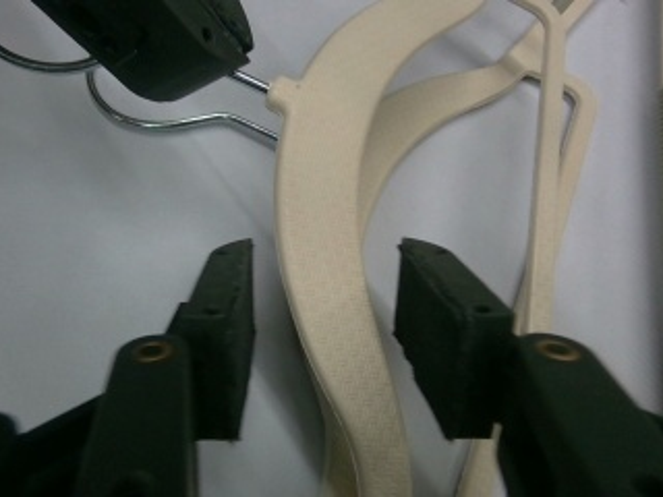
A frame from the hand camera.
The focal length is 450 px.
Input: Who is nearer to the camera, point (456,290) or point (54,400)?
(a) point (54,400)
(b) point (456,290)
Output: b
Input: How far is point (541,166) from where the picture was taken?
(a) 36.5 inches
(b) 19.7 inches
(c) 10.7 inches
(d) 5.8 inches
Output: d
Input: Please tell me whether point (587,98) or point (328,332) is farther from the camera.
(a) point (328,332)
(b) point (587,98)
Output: b
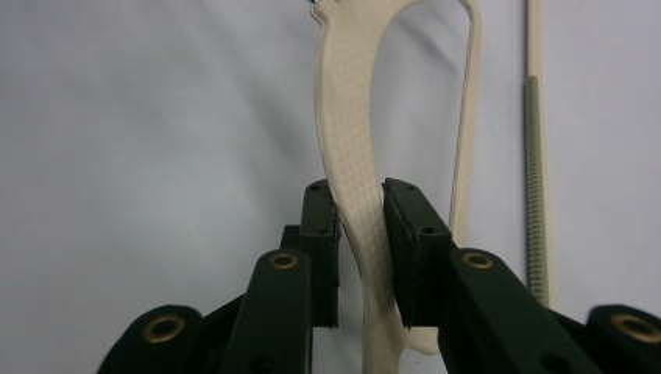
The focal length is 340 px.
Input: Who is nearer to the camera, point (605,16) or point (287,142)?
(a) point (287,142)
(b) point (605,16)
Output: a
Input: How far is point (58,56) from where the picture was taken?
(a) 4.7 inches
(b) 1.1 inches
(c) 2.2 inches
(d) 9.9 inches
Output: a
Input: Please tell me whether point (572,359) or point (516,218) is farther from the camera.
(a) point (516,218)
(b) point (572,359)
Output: a
